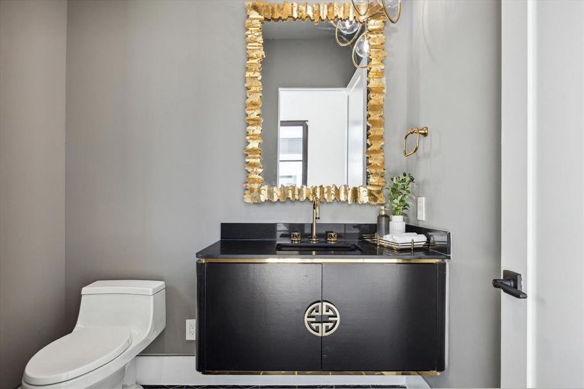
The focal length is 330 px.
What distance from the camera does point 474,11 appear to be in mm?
1287

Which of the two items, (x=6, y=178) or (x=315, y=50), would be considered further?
(x=315, y=50)

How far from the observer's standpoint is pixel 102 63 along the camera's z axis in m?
1.99

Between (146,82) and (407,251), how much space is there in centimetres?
173

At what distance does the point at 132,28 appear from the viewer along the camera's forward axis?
1998 millimetres

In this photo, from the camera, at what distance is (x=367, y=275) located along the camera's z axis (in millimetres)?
1434

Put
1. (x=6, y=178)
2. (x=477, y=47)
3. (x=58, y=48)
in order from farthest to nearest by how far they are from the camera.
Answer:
1. (x=58, y=48)
2. (x=6, y=178)
3. (x=477, y=47)

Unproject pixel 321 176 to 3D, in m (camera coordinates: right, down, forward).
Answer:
(0.18, -0.11, 1.98)

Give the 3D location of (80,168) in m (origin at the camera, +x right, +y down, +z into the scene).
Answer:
(-1.26, -0.15, 1.98)

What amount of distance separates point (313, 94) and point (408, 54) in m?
0.61

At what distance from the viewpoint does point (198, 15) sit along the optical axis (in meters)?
2.00

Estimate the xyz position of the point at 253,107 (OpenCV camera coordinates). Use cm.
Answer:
(-22, -51, 196)

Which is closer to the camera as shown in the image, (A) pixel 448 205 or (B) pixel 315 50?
(A) pixel 448 205

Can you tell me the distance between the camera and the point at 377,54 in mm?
1966

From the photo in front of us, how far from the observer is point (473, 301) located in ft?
4.19

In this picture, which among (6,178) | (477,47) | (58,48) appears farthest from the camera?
(58,48)

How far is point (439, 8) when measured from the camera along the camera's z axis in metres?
1.57

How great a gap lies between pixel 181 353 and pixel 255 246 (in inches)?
32.7

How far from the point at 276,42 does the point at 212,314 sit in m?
1.54

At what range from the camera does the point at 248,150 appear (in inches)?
77.0

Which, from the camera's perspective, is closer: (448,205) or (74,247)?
(448,205)

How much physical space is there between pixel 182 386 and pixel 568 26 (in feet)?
7.34

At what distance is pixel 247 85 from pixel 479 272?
1510 mm
